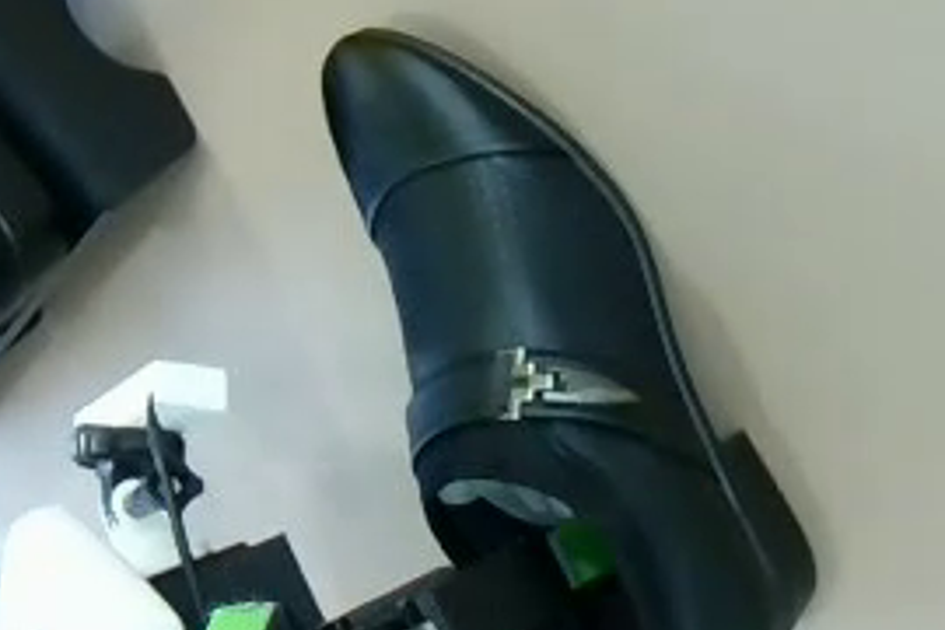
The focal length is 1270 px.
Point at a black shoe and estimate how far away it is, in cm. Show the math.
Pixel: (558, 414)
Edge pixels: (411, 435), (662, 303)
Apparent size = sqrt((662 - 411)**2 + (435 - 303)**2) = 284 px
Actual size ~ 9.5 cm
Depth = focal length * actual size / apparent size = 1270 * 9.5 / 284 = 42.5 cm
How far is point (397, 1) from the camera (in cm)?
48.1
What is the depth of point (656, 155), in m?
0.437
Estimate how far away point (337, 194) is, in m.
0.534
